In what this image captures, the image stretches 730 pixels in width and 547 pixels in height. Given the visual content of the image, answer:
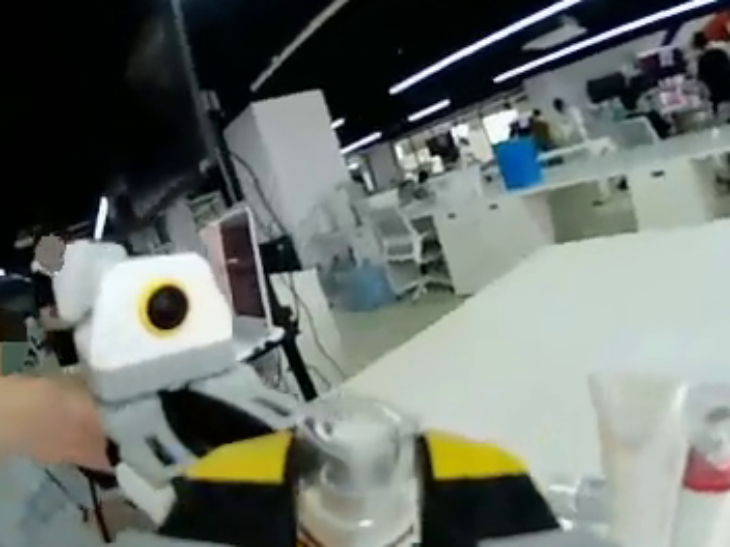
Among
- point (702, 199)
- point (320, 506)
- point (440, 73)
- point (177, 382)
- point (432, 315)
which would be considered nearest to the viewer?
point (320, 506)

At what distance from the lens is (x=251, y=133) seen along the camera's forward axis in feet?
15.86

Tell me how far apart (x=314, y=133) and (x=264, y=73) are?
1.00 m

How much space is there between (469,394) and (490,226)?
248.6 centimetres

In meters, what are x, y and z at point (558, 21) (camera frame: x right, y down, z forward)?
(2.483, -3.141, 4.425)

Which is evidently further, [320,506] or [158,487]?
[158,487]

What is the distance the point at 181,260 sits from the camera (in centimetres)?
19.3

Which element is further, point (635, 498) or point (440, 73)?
point (440, 73)

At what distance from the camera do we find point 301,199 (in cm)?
482.5

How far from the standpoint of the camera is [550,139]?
15.005ft

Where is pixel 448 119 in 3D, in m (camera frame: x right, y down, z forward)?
(1.110, -2.017, 5.378)

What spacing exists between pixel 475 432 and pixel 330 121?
16.777 feet

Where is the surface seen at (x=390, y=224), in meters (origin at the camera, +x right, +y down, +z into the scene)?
(0.234, -0.440, 3.912)

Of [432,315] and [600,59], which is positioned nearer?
[432,315]

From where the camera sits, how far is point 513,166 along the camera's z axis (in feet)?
9.71

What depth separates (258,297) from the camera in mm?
784

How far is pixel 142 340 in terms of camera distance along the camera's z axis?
177 millimetres

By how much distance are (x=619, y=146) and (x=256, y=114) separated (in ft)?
12.66

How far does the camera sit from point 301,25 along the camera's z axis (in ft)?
11.59

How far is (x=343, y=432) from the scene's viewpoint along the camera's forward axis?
11.3 centimetres

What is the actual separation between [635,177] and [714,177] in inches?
44.65

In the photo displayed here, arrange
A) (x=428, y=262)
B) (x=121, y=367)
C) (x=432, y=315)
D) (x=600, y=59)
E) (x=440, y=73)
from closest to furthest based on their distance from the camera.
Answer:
1. (x=121, y=367)
2. (x=432, y=315)
3. (x=428, y=262)
4. (x=600, y=59)
5. (x=440, y=73)

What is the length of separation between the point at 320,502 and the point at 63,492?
942mm
